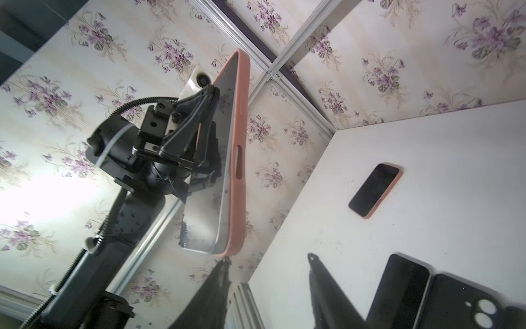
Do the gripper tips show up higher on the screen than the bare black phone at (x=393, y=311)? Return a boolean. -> True.
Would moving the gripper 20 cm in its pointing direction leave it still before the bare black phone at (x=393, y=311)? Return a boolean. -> False
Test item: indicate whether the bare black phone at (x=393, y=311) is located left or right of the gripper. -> The answer is right.
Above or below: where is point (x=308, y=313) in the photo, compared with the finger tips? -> In the photo, point (x=308, y=313) is below the finger tips.
